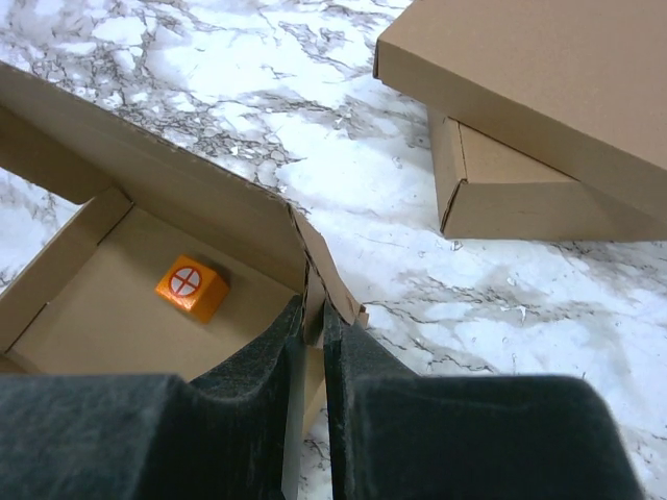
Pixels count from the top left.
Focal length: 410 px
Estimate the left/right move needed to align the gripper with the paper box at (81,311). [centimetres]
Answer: left: 16.0 cm
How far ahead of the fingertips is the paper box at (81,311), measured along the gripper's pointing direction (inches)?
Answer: 2.4 in
